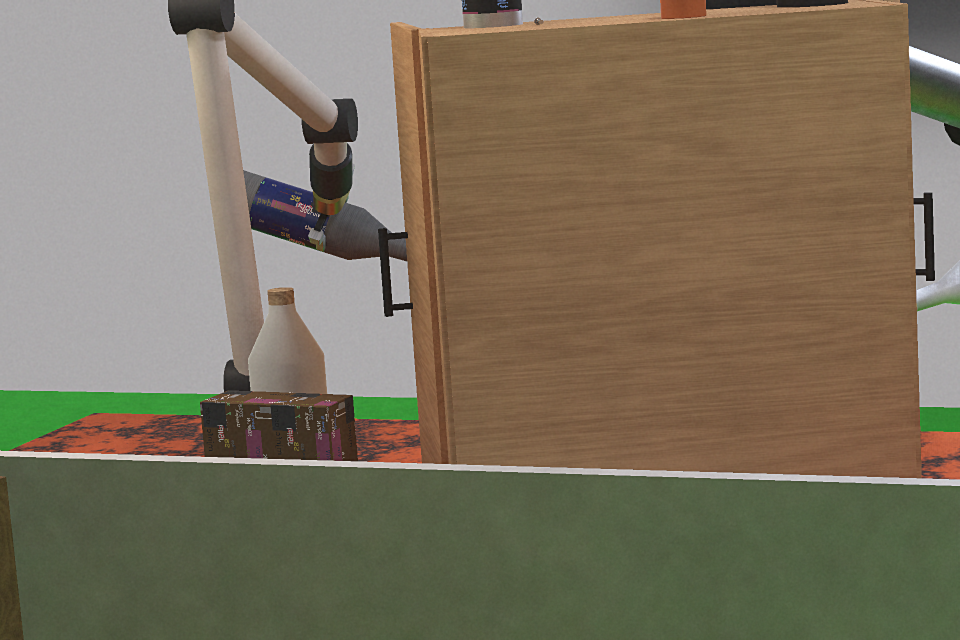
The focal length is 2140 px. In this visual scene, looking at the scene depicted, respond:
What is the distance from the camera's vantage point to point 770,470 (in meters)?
2.253

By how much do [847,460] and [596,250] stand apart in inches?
13.75

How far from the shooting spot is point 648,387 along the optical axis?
2.232 meters

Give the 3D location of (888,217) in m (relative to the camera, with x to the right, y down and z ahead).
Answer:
(0.422, -0.106, 2.211)

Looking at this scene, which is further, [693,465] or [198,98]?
[198,98]

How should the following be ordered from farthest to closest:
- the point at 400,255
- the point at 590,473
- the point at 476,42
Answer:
the point at 400,255 > the point at 476,42 > the point at 590,473

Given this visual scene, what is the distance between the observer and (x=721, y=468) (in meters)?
2.250

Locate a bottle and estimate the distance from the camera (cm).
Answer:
(301, 216), 297.5 cm

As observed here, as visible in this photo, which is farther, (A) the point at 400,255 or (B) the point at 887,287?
(A) the point at 400,255

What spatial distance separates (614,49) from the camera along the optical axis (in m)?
2.169

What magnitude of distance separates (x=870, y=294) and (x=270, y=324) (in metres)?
0.683

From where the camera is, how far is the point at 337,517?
76.78 inches

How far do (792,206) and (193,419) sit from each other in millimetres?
1323

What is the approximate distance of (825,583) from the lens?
1.796 m

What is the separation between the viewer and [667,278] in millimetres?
2212

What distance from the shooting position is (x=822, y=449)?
2.252m

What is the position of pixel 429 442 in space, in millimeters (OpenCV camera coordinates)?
(-60, 147, 2563)

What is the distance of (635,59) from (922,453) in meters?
0.849
